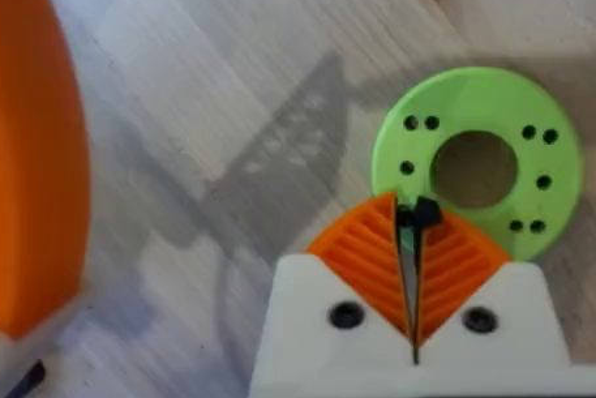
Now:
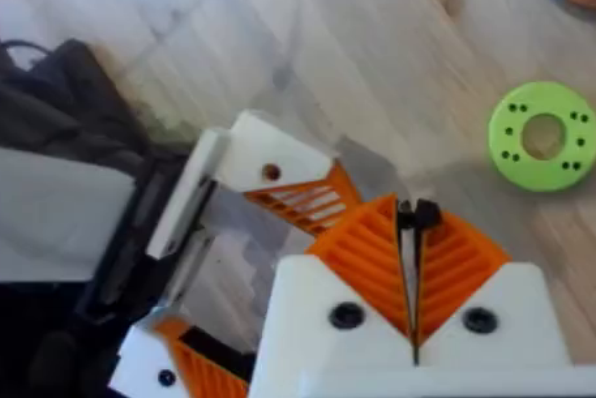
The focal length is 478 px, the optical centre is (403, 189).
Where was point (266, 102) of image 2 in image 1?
[115, 183]
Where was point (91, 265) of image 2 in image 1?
out of view
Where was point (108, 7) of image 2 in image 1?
out of view
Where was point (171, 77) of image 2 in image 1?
out of view
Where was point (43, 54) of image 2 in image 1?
out of view
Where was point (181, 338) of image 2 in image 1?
out of view
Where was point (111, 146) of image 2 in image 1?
out of view
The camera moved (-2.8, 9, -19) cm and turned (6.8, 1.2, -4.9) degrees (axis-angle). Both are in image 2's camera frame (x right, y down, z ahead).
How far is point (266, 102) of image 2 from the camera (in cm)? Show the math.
In image 1: (115, 183)
Lens distortion: small
Without the rotation = (115, 183) rotated by (-6.8, -1.2, 4.9) degrees = (100, 215)
Disparity in x = 100 - 266 = -166 px
Pixels from centre = 100 - 403 = -303 px
Depth = (focal length * move right - pixels from centre * move ahead) / disparity = (478 * (-2.8) - (-303) * (-19)) / (-166) = (-1338.4 - 5757) / (-166) = -7095.4 / (-166) = 42.7 cm
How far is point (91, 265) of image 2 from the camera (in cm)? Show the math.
In image 1: out of view, so can't triangulate
Estimated depth ~ 23.0 cm
